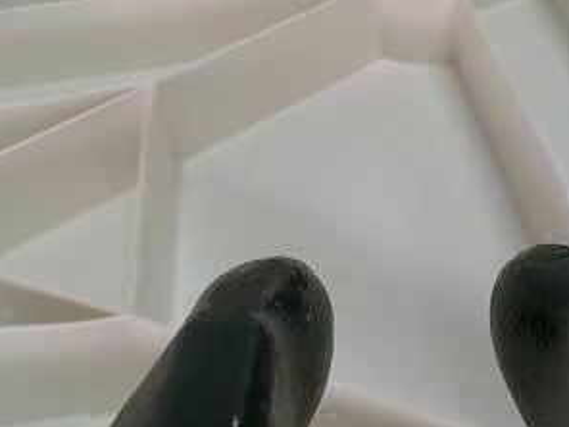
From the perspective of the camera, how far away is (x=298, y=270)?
9.3 centimetres

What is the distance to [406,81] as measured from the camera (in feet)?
0.732

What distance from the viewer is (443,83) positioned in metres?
0.221

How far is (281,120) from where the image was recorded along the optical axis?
0.714ft

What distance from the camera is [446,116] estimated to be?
0.209 meters

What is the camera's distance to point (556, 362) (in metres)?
0.078

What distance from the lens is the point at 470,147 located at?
0.647 feet

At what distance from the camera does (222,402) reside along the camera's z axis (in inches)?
2.56

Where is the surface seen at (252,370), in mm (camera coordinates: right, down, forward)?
(-3, 14, 69)

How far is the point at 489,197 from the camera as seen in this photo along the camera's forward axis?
0.595 ft
